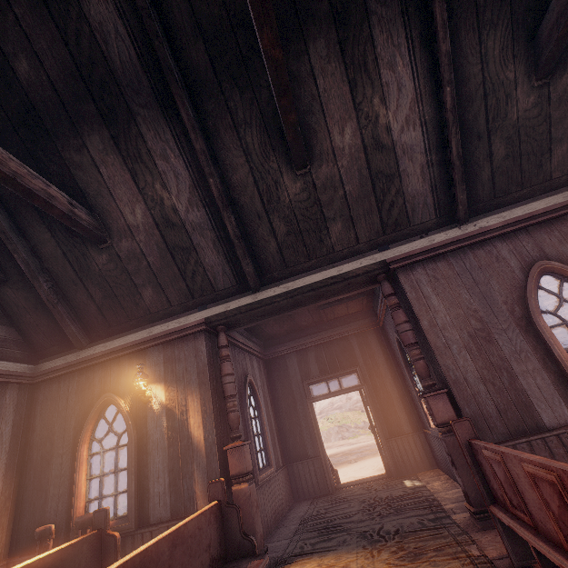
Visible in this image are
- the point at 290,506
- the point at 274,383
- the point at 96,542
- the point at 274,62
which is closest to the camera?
the point at 274,62

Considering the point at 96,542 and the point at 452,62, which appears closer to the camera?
the point at 96,542

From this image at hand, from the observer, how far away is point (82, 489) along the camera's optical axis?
508 centimetres

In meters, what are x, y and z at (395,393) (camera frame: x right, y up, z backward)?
(3.09, -3.04, -8.08)

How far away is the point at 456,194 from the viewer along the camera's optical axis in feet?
16.5

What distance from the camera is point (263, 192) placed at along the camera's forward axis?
5248mm

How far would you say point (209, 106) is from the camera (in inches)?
188

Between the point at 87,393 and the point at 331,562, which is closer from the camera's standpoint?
the point at 331,562

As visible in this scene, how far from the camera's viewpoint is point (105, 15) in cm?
434

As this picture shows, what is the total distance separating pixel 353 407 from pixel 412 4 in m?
38.2

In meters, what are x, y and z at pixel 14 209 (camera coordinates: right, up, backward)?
(-5.00, 1.38, -5.36)

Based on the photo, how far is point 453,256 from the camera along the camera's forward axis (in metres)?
5.13

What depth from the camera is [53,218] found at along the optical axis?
5.42m

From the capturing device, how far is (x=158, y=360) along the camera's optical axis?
5743 mm

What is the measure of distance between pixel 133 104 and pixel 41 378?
227 inches

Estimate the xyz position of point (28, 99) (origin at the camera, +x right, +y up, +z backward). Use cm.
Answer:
(-418, 302, -473)

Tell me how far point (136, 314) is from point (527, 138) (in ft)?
26.2

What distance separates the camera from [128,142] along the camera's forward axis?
4.96m

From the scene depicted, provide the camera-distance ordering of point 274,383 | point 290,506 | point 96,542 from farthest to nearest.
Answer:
point 274,383, point 290,506, point 96,542

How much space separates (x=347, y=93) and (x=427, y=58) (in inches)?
51.3

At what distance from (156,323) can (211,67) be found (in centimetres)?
482

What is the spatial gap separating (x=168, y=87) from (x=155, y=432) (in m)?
5.85

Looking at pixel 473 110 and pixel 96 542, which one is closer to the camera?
pixel 96 542
